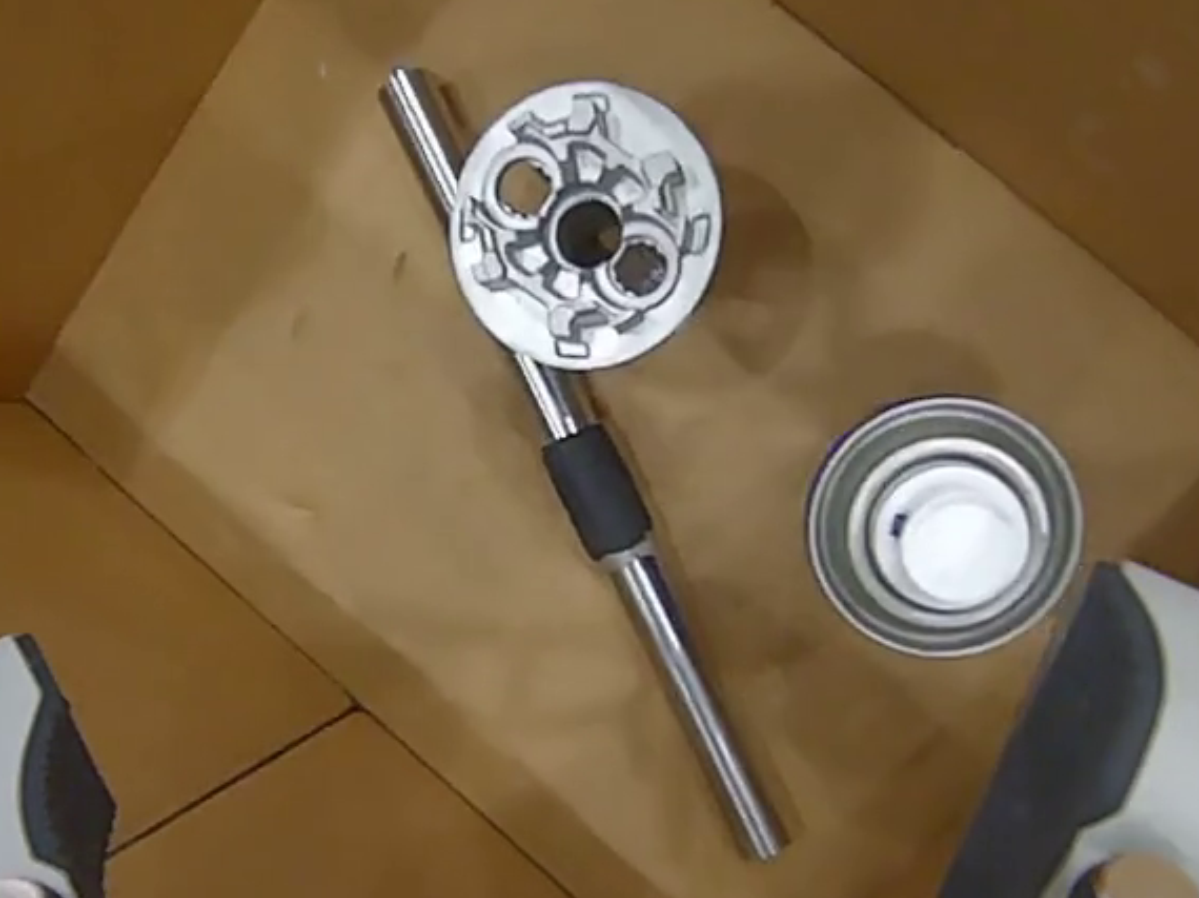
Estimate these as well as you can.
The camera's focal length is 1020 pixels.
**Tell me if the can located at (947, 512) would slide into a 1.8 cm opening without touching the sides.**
No

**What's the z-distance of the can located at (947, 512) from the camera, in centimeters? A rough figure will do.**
16 cm

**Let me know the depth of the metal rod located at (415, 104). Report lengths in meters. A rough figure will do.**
0.26 m

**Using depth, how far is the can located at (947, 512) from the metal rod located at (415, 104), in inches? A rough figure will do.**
7 in

